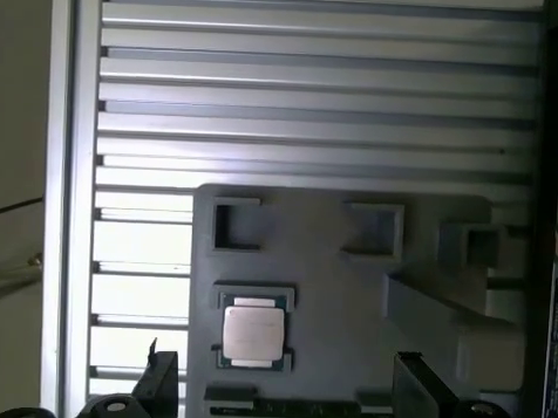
What depth does the camera see point 151,201 at (cm)?
Answer:
33.7
Say which is more distant from the camera: point 405,392 or point 72,312.
Answer:
point 72,312
In this picture, how far from the camera is point 263,70 (cm)?
Answer:
34.1
Estimate the distance between the camera and point 74,379. Measure in cm.
Answer:
33.4
how far away is point 151,201 from point 405,392
Measure in cm.
Answer:
24.2
